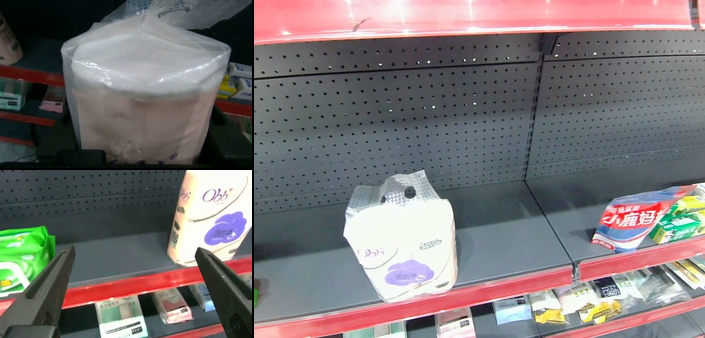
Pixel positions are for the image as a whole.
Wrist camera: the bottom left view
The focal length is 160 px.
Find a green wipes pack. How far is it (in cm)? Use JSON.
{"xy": [4, 266], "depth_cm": 23.2}
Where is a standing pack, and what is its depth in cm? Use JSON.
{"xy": [213, 213], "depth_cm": 25.9}
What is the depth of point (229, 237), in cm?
30.1
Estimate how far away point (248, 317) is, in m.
0.08
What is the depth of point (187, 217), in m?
0.28
